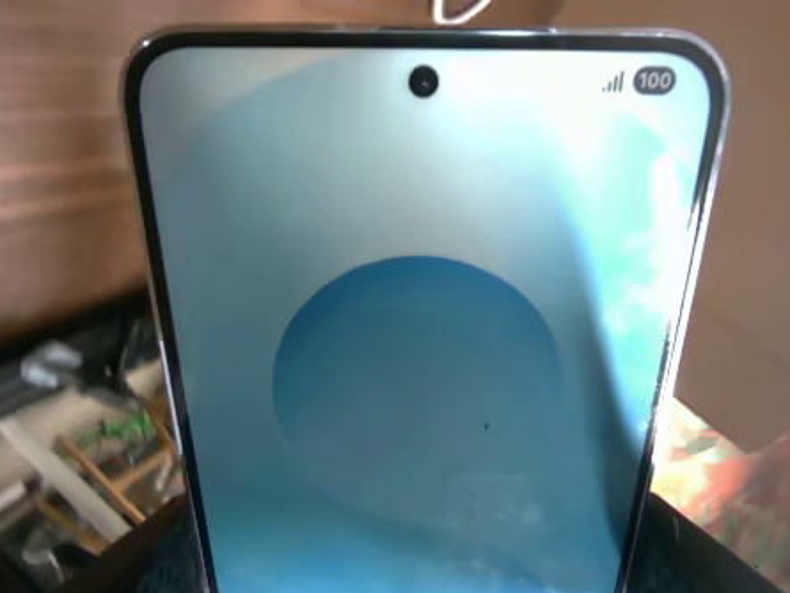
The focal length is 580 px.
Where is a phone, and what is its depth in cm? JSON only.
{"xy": [423, 192], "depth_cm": 7.2}
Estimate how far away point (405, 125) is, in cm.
6.9
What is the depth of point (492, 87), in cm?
6.7
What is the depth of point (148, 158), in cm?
7.1
